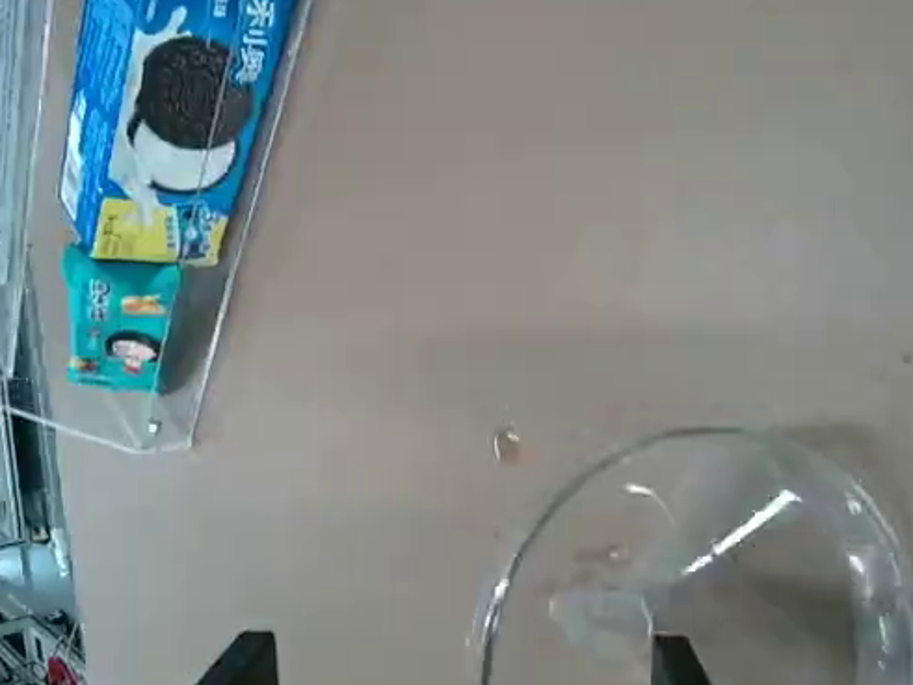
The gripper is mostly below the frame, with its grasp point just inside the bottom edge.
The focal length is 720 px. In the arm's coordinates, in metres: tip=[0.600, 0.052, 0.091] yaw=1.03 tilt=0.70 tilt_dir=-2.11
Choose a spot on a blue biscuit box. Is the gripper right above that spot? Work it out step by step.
Blue biscuit box: at (186, 110)
Going straight down, the gripper lands at: (677, 550)
Offset right in the picture ~ -0.222 m
Offset up in the picture ~ 0.165 m
Picture right, in the arm's axes = (cos(yaw), sin(yaw)) = (cos(1.03), sin(1.03)) = (0.515, 0.857)
Picture up, in the arm's axes = (-sin(yaw), cos(yaw)) = (-0.857, 0.515)
Move = offset right * picture right + offset up * picture up = -0.222 * (0.515, 0.857) + 0.165 * (-0.857, 0.515) = (-0.256, -0.105) m
Target = tip + move = (0.600, 0.052) + (-0.256, -0.105) = (0.344, -0.053) m
Length of the move = sqrt((-0.256)**2 + (-0.105)**2) = 0.277 m
Lined up (within 0.02 m)? 0.277 >= 0.02, so no
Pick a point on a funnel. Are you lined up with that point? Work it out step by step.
Funnel: at (707, 630)
Going straight down, the gripper lands at: (677, 550)
Offset right in the picture ~ 0.012 m
Offset up in the picture ~ -0.023 m
Picture right, in the arm's axes = (cos(yaw), sin(yaw)) = (cos(1.03), sin(1.03)) = (0.515, 0.857)
Picture up, in the arm's axes = (-sin(yaw), cos(yaw)) = (-0.857, 0.515)
Move = offset right * picture right + offset up * picture up = 0.012 * (0.515, 0.857) + (-0.023) * (-0.857, 0.515) = (0.026, -0.002) m
Target = tip + move = (0.600, 0.052) + (0.026, -0.002) = (0.626, 0.050) m
Length of the move = sqrt(0.026**2 + (-0.002)**2) = 0.026 m
Lined up (within 0.02 m)? 0.026 >= 0.02, so no
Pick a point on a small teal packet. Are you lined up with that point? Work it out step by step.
Small teal packet: at (123, 321)
Going straight down, the gripper lands at: (677, 550)
Offset right in the picture ~ -0.294 m
Offset up in the picture ~ 0.073 m
Picture right, in the arm's axes = (cos(yaw), sin(yaw)) = (cos(1.03), sin(1.03)) = (0.515, 0.857)
Picture up, in the arm's axes = (-sin(yaw), cos(yaw)) = (-0.857, 0.515)
Move = offset right * picture right + offset up * picture up = -0.294 * (0.515, 0.857) + 0.073 * (-0.857, 0.515) = (-0.214, -0.214) m
Target = tip + move = (0.600, 0.052) + (-0.214, -0.214) = (0.386, -0.162) m
Length of the move = sqrt((-0.214)**2 + (-0.214)**2) = 0.303 m
Lined up (within 0.02 m)? 0.303 >= 0.02, so no
